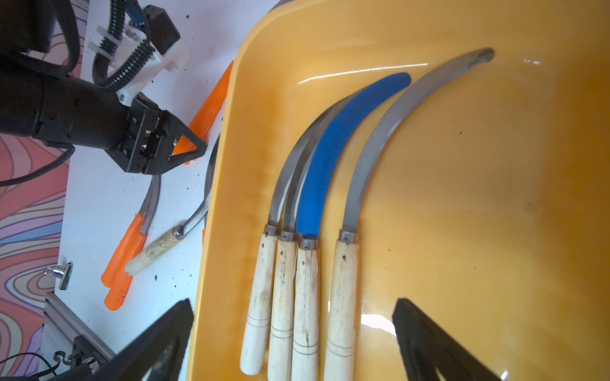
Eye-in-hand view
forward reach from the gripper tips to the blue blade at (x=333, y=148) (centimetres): 13.7
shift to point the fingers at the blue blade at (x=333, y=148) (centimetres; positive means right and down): 3.4, -3.0
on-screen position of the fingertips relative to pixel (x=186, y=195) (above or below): below
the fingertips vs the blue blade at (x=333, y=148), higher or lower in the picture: lower
